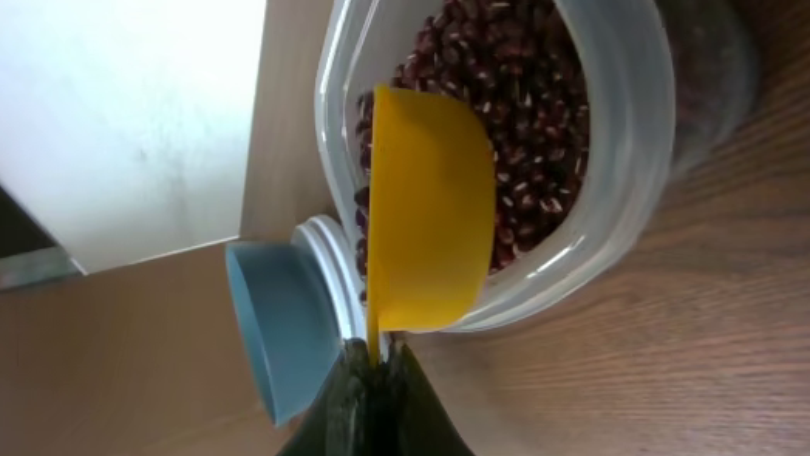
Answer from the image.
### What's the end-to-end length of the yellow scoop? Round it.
0.05 meters, roughly.

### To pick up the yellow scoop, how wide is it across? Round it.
About 0.03 meters.

